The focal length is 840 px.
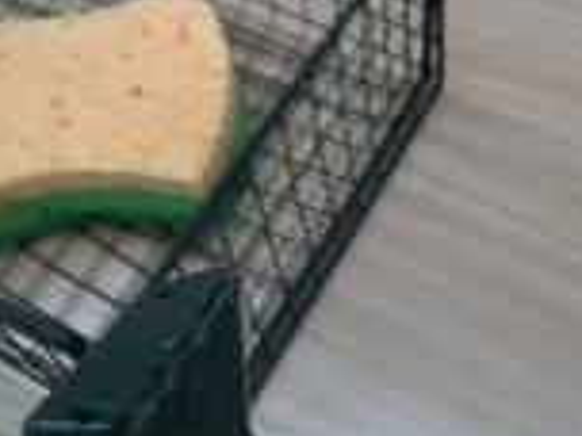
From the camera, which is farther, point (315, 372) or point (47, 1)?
point (47, 1)

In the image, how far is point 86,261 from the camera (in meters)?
0.25

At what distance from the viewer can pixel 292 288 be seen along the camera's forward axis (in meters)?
0.23

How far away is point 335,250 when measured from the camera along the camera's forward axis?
0.786ft

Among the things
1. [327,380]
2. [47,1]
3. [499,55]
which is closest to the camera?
[327,380]

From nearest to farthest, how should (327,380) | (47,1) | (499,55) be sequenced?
(327,380)
(499,55)
(47,1)

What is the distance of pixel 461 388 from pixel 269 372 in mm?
51

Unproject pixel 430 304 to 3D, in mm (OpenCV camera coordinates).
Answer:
(39, 24, 227)

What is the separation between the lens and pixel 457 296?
0.23 m

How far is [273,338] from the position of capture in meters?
0.23

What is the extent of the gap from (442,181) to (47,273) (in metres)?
0.12

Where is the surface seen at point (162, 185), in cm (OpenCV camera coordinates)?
(-3.3, -0.8, 23.2)

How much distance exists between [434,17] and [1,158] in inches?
5.00

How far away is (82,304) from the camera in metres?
0.24

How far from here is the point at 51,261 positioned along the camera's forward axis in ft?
0.83

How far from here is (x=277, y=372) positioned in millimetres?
223

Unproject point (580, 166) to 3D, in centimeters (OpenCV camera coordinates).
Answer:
(8.8, -1.6, 24.5)

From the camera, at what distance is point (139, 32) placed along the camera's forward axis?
0.26 m

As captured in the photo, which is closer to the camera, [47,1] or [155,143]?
[155,143]

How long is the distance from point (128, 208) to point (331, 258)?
58 millimetres

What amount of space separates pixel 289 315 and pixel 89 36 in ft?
0.34

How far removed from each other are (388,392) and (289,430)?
2.7cm

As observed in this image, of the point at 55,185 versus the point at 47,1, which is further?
the point at 47,1
